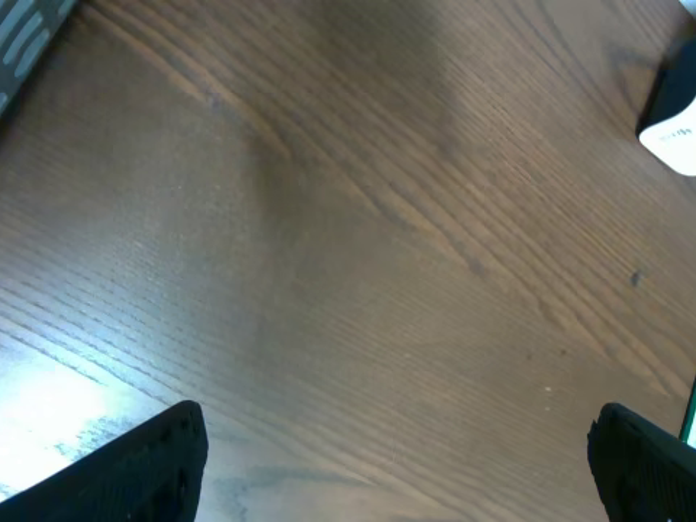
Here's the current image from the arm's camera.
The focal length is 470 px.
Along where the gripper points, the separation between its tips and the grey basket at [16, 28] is 6.4 in.
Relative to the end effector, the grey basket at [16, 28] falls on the left.
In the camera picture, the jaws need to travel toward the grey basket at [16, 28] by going up.
